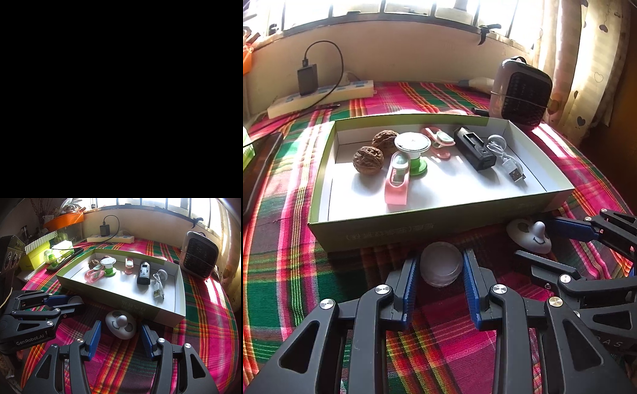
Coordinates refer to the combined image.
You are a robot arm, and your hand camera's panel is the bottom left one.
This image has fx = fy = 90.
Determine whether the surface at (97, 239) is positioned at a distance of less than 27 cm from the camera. No
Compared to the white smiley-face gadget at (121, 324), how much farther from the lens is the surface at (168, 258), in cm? 17.8
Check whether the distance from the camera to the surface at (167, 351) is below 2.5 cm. No
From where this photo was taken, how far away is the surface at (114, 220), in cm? 40.7
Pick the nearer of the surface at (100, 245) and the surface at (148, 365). surface at (148, 365)
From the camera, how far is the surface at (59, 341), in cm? 11.1
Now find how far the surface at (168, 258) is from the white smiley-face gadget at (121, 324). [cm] 31.2
